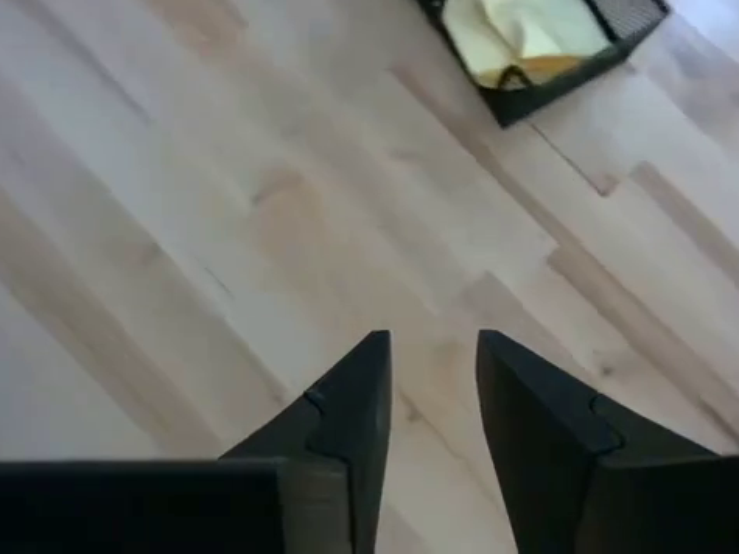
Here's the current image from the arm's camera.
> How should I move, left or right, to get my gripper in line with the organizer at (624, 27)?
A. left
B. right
B. right
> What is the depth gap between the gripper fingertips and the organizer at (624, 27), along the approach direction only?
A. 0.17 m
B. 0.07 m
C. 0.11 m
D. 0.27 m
D. 0.27 m
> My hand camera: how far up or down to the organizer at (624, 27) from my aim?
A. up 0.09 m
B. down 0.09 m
A. up 0.09 m
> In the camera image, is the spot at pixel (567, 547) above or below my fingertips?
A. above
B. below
B. below
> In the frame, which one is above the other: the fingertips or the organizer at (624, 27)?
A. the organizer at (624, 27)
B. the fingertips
A. the organizer at (624, 27)
